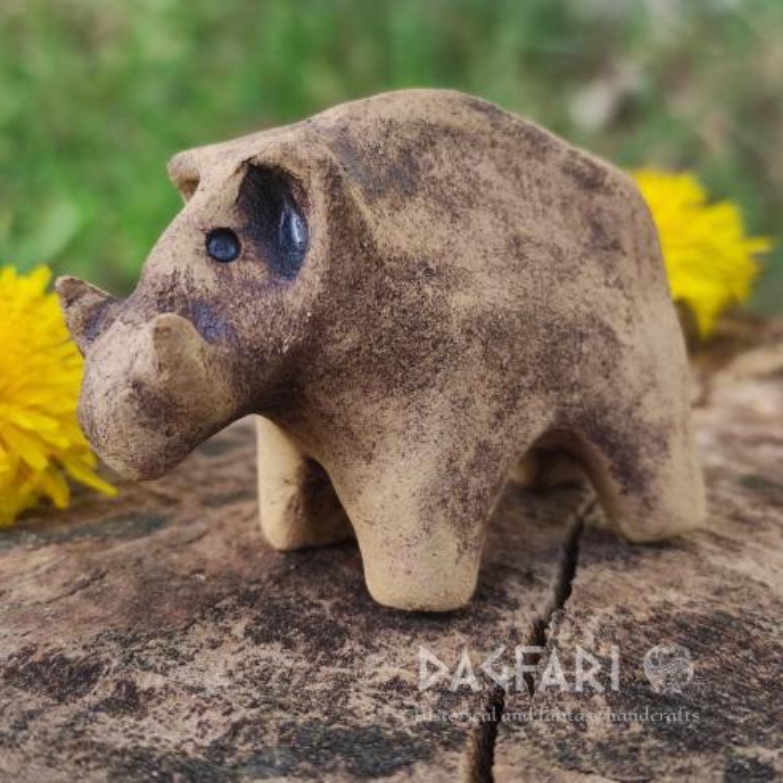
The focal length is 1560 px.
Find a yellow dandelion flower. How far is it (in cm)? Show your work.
Pixel: (701, 245)
Opposite edges: (664, 172), (731, 304)
Span in pixels = √((731 − 664)² + (304 − 172)²) = 148 px
Real span ≈ 2.9 cm
Distance = focal length × real span ÷ span in pixels = 1560 × 2.9 ÷ 148 = 30.6 cm
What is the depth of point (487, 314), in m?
0.21
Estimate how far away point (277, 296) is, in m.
0.20
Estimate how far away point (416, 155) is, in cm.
21.3
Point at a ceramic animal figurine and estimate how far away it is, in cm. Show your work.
Pixel: (398, 335)
Opposite edges: (64, 301), (685, 358)
Span in pixels = √((685 − 64)² + (358 − 301)²) = 624 px
Real span ≈ 8.4 cm
Distance = focal length × real span ÷ span in pixels = 1560 × 8.4 ÷ 624 = 21.0 cm
